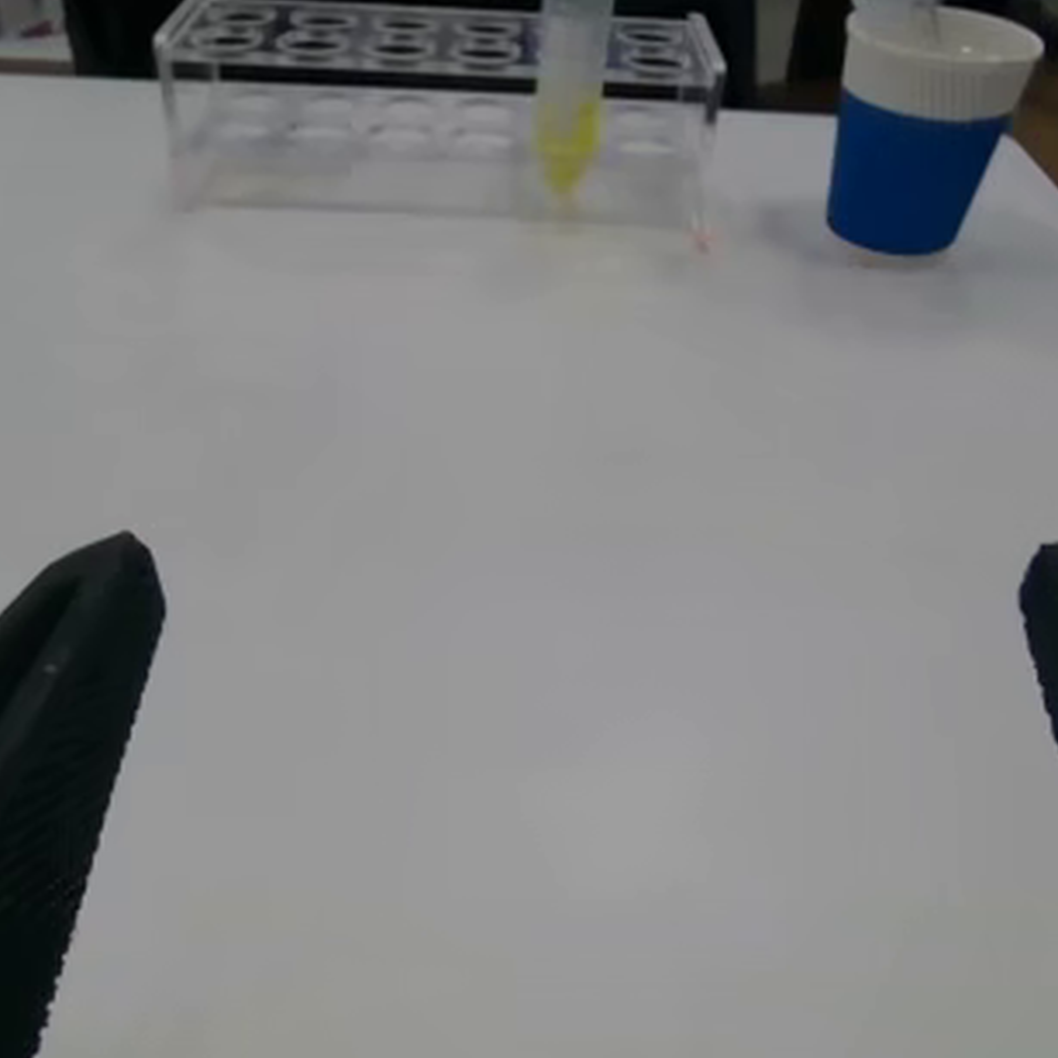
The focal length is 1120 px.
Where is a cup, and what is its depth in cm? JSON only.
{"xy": [942, 60], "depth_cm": 43.1}
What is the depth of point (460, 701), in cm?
29.8
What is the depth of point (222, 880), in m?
0.254
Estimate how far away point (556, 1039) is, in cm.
23.0
